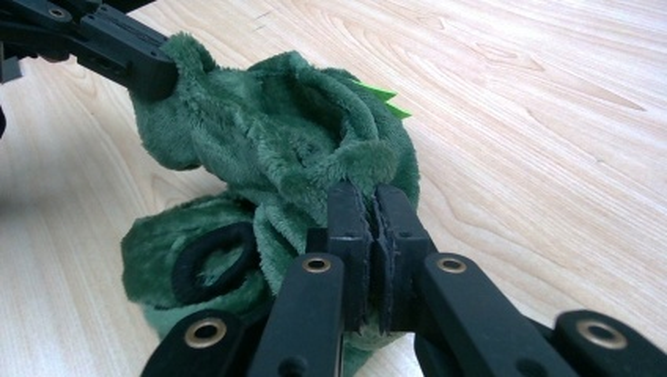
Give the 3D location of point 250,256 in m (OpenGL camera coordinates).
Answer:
(-0.039, -0.032, -0.162)

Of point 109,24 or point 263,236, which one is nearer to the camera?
point 263,236

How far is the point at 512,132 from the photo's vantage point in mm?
234

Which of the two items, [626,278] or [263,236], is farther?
[626,278]

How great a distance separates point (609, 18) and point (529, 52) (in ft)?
0.29

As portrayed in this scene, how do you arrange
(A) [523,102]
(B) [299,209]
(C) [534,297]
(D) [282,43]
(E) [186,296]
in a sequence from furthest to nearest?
(D) [282,43]
(A) [523,102]
(C) [534,297]
(E) [186,296]
(B) [299,209]

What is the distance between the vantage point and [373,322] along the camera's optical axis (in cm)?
8.6

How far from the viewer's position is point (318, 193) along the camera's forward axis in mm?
104

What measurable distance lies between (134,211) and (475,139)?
0.24m

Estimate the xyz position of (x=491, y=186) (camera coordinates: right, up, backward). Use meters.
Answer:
(0.099, 0.002, -0.211)

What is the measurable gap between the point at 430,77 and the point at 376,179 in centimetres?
20.1

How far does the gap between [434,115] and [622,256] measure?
14.0cm

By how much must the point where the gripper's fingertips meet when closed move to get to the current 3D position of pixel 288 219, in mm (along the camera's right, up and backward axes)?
(-24, -2, -6)

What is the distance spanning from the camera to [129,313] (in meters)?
0.19

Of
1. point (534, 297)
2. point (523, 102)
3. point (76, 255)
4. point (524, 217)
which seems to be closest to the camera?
point (534, 297)

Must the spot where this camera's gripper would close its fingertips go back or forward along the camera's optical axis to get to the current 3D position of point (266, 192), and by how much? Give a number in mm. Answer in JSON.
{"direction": "forward", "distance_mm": 27}

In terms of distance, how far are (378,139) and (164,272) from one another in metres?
0.12

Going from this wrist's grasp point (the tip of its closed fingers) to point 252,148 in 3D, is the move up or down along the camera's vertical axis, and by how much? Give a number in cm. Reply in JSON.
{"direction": "up", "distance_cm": 2.4}

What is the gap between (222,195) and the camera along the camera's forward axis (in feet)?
0.67

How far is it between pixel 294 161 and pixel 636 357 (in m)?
0.10

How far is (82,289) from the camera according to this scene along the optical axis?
7.99 inches

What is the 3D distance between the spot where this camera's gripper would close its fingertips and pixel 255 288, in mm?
65

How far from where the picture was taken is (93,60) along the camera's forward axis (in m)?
0.15

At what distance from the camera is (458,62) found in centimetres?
28.5

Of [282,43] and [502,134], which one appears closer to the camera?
[502,134]

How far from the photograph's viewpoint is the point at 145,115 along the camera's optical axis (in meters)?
0.17

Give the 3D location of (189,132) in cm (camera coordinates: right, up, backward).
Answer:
(-6.8, 2.7, -16.2)
